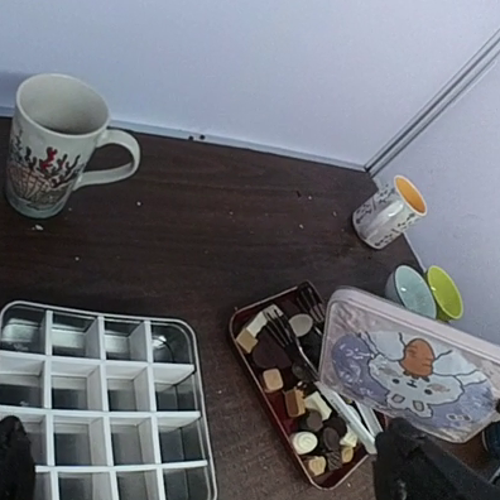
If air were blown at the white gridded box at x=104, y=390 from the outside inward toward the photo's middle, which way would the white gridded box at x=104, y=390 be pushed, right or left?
Right
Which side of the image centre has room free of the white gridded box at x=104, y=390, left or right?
Right
